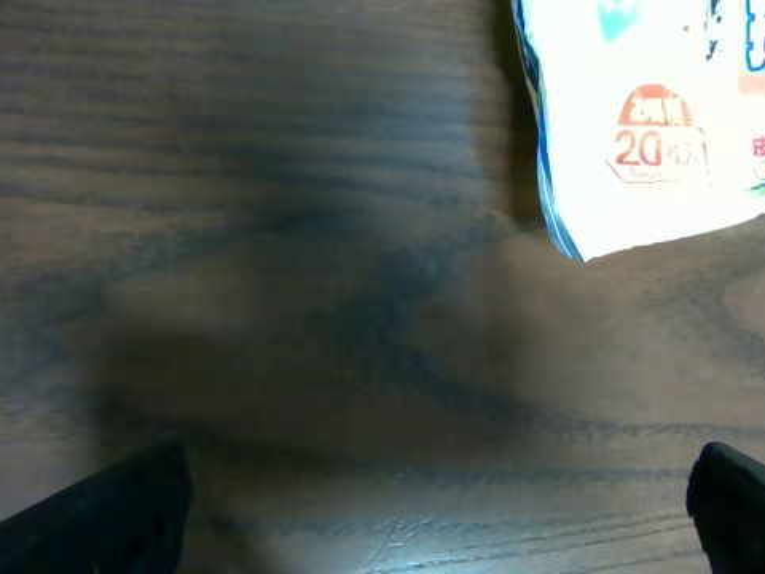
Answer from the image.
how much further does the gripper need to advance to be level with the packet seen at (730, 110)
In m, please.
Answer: 0.090 m
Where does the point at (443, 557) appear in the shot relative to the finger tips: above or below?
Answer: Below
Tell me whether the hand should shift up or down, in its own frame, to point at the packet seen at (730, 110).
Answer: Up
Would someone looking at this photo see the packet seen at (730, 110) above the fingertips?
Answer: Yes
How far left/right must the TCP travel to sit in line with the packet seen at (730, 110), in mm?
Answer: Right: 89 mm
